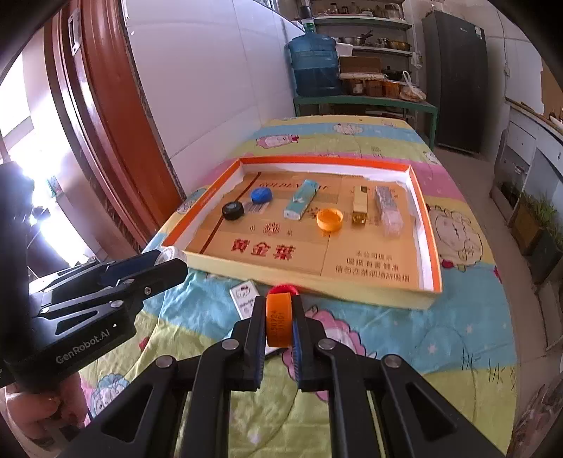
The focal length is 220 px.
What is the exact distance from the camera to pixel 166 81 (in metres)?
0.280

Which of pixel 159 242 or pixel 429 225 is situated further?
pixel 159 242

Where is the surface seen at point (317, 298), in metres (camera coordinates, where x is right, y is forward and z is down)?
(0.035, 0.194, 0.049)

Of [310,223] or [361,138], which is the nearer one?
[310,223]

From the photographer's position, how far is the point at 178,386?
61mm

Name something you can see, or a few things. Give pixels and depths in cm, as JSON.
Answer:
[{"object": "tray", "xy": [352, 292], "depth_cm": 17.5}, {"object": "white flat box", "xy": [245, 296], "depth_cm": 19.9}, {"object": "orange cap", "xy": [279, 319], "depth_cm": 10.2}]

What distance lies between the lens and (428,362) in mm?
130

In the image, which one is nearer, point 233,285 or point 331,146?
point 233,285

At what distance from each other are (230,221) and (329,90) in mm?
1096

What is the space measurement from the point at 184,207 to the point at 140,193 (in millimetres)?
85

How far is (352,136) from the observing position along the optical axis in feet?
1.543

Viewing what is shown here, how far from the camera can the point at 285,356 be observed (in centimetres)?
16.3

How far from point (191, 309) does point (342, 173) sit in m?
0.296

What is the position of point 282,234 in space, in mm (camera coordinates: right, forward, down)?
(3, 256, -14)

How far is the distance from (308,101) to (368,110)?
0.903 m

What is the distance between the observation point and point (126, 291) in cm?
9.5

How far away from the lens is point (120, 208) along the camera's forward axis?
13.19 inches

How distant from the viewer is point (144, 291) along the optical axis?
0.365ft
